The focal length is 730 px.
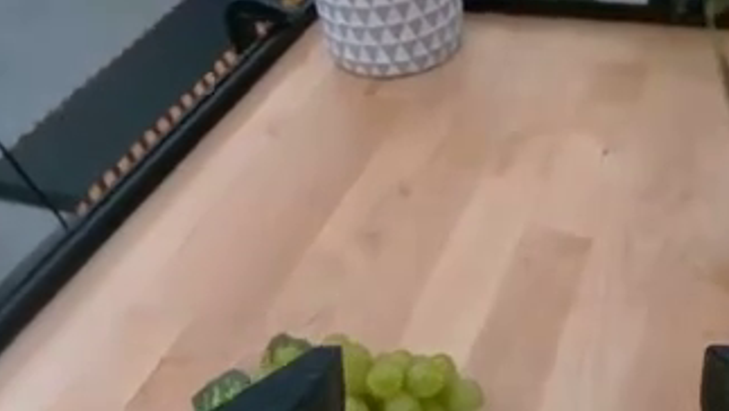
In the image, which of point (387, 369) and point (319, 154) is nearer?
point (387, 369)

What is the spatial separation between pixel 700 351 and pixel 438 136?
277mm

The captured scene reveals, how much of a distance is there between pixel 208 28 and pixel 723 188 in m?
2.53

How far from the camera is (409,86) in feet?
2.16

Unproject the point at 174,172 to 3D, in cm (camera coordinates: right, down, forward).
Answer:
(-15.4, -2.6, 62.8)

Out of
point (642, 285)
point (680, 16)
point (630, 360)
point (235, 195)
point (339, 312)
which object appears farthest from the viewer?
point (680, 16)

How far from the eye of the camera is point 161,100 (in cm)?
245.8

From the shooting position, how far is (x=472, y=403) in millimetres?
368

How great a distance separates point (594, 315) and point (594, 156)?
0.501ft

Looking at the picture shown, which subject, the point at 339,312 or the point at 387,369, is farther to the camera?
the point at 339,312

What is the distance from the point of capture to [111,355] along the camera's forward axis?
48.9cm

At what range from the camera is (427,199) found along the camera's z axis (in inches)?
21.25

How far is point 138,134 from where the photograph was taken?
2.32 m

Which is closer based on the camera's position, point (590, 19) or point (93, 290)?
point (93, 290)

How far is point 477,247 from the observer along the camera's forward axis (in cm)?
49.3

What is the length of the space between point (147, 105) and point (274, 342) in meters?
2.15

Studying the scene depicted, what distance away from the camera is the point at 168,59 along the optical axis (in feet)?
8.73

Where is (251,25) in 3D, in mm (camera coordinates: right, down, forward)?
(-111, -181, 775)

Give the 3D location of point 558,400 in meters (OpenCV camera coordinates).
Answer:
(0.108, 0.108, 0.390)

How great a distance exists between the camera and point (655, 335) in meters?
0.41

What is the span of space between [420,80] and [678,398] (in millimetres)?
378

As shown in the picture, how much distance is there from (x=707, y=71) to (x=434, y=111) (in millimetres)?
231

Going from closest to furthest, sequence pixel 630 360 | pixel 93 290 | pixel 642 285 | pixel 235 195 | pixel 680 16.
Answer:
pixel 630 360
pixel 642 285
pixel 93 290
pixel 235 195
pixel 680 16
